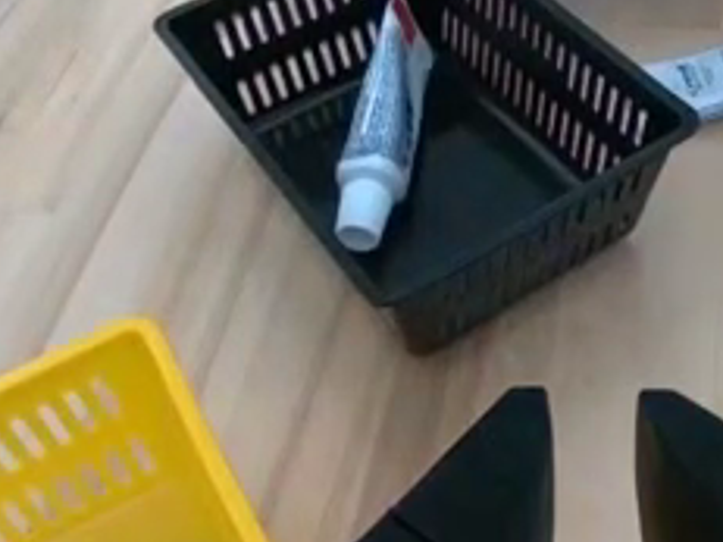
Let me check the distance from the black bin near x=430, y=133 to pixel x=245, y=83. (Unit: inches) ~2.7 in
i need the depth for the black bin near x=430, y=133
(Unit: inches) ~14.7 in
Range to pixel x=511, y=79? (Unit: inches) ~14.1 in
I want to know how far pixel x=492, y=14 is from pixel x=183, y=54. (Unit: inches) ~4.2 in
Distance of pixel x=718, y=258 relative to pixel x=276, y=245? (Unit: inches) ~5.8 in
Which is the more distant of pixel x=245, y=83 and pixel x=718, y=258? pixel x=245, y=83
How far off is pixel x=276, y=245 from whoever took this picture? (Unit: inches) ~13.9 in
